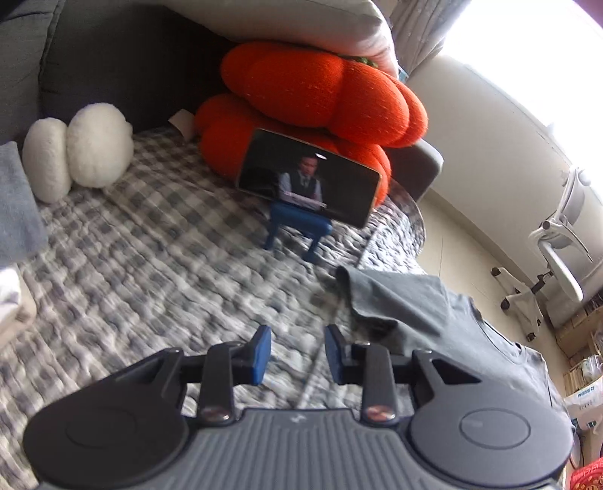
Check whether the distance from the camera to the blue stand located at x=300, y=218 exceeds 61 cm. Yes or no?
no
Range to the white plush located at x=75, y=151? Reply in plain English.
Somewhere near 21.7 cm.
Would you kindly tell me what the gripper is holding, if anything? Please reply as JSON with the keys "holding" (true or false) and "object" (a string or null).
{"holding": false, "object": null}
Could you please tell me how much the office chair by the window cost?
I'm sorry, but the chair's price can't be told from this photo.
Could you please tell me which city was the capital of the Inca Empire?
The capital of the Inca Empire was Cusco, in present-day Peru.
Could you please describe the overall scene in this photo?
This is an indoor scene with a checked, textured cover spread over a piece of furniture, with cushions and pieces of grey fabric on it. A screen is displaying a picture in the middle, and a bright window and an office chair can be seen to the right. Part of a dark two-fingered gripper is in the foreground.
